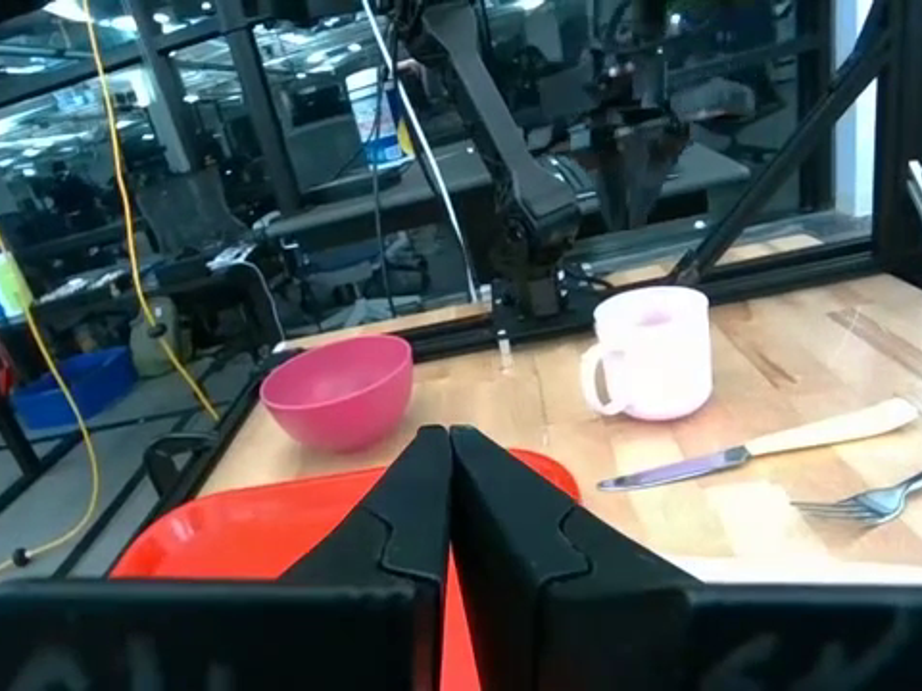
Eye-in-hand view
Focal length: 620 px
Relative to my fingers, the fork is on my right.
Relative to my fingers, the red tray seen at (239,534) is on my left.
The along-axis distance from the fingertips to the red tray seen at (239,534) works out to 330 millimetres.
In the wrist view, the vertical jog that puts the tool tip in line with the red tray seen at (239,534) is 259 millimetres down.
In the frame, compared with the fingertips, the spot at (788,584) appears lower.
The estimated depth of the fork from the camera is 367 millimetres.
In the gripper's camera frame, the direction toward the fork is down.
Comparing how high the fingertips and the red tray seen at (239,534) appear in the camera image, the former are higher.
